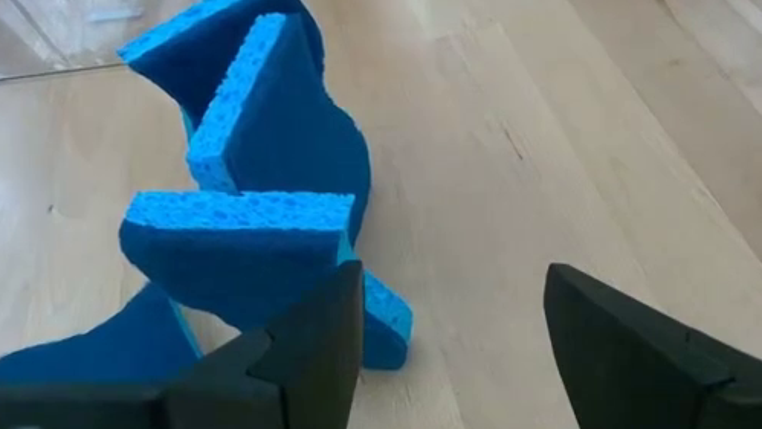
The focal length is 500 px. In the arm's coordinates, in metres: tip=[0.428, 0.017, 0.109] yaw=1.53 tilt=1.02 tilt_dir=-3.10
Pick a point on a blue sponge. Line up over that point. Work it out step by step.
Blue sponge: pixel (138, 348)
Where the gripper would land: (473, 417)
Error right in the picture ≈ -0.147 m
Error up in the picture ≈ 0.032 m
Picture right, in the arm's axes = (cos(yaw), sin(yaw)) = (cos(1.53), sin(1.53)) = (0.041, 0.999)
Picture up, in the arm's axes = (-sin(yaw), cos(yaw)) = (-0.999, 0.041)
Move = error right × picture right + error up × picture up = -0.147 × (0.041, 0.999) + 0.032 × (-0.999, 0.041) = (-0.038, -0.146) m
New position = tip + move = (0.428, 0.017) + (-0.038, -0.146) = (0.390, -0.129) m
Length of the move = √((-0.038)² + (-0.146)²) = 0.151 m
Already lined up (within 0.02 m)? 0.151 ≥ 0.02, so no
